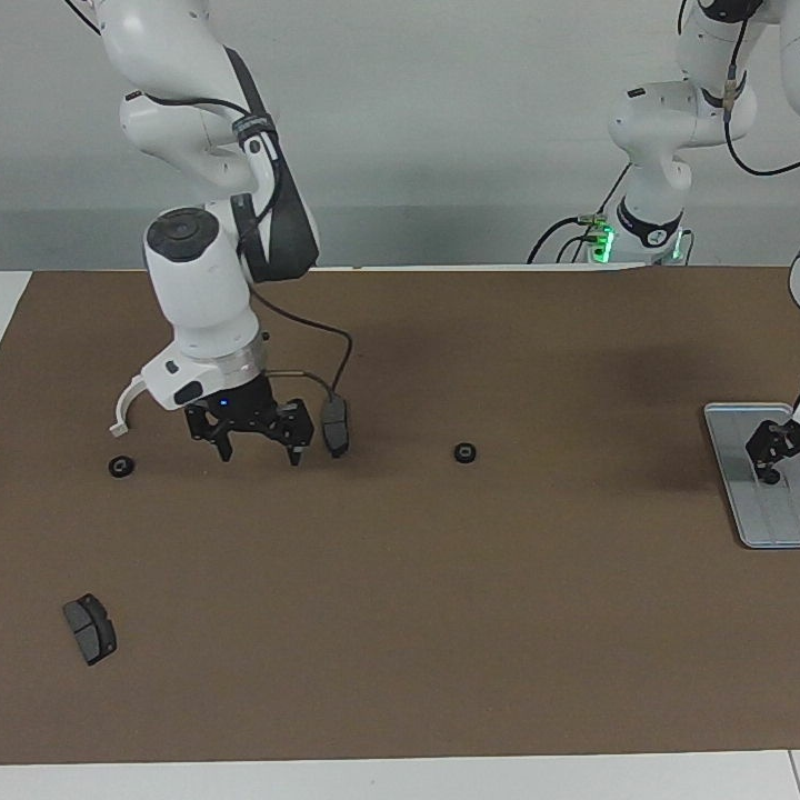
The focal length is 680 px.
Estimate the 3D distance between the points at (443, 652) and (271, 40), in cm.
136.5
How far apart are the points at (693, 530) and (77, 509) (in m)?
0.860
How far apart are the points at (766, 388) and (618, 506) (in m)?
0.341
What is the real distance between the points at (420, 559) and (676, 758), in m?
0.383
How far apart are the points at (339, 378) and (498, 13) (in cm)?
94.8
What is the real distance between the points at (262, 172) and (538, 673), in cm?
66.8
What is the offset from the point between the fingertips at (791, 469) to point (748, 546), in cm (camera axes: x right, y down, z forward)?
-5.1, 10.7, 1.7
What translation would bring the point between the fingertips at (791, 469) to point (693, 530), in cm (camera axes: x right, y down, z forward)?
-12.1, 8.8, 3.1
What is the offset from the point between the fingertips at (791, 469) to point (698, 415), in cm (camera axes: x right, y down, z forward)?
-7.5, -7.0, 14.0
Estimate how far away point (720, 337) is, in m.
1.155
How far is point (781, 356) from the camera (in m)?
1.136
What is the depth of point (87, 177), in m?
1.772
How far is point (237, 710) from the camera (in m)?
0.804
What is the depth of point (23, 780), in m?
0.761
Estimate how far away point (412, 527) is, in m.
0.944
